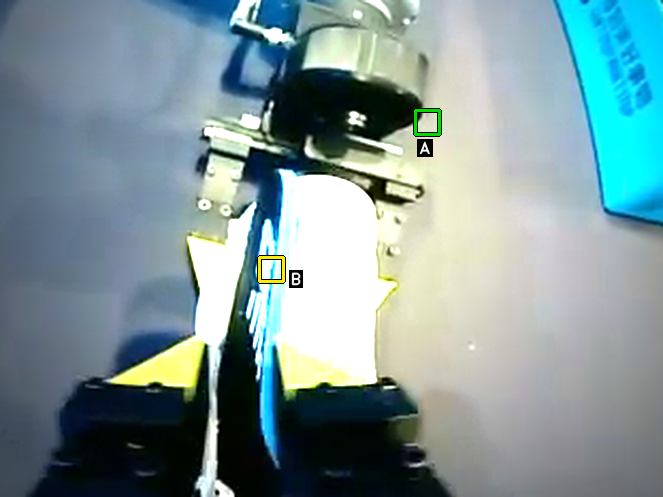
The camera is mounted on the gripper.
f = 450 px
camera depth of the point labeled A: 34.9 centimetres
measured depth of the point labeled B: 13.9 centimetres
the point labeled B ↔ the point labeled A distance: 25.5 centimetres
